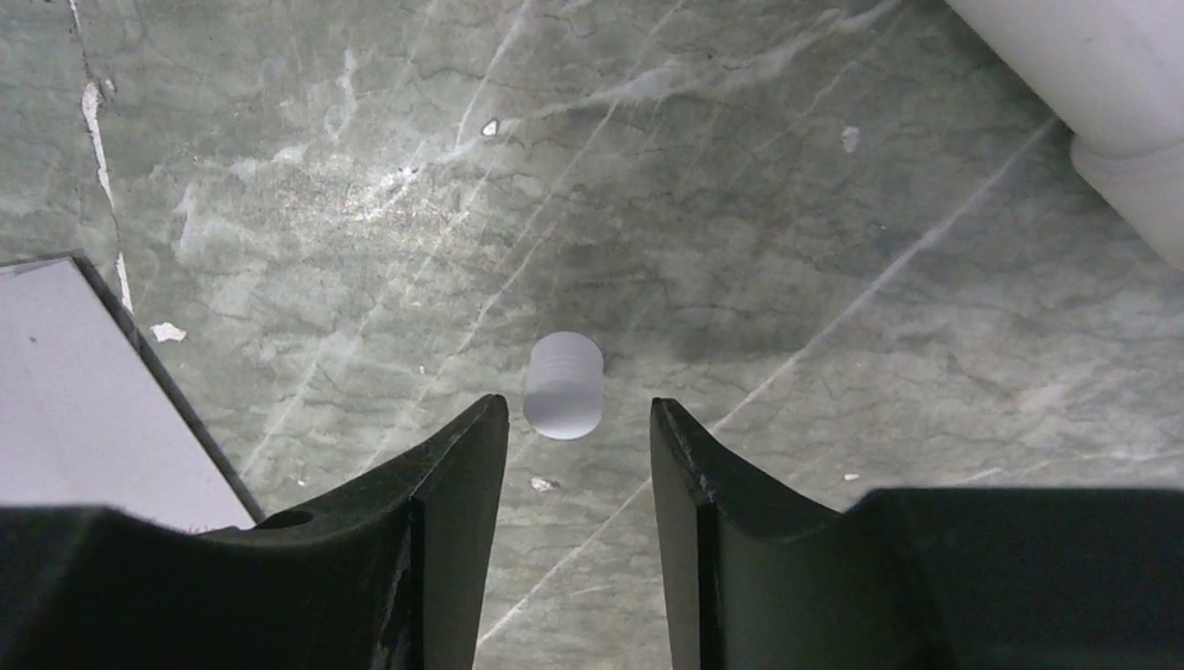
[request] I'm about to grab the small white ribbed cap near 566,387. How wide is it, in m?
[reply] About 0.02 m
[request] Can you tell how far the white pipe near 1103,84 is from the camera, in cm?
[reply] About 11 cm
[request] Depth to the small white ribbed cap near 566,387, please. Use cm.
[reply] About 15 cm
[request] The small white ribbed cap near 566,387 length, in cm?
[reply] About 3 cm
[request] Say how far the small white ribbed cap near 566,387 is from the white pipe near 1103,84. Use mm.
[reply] About 119 mm
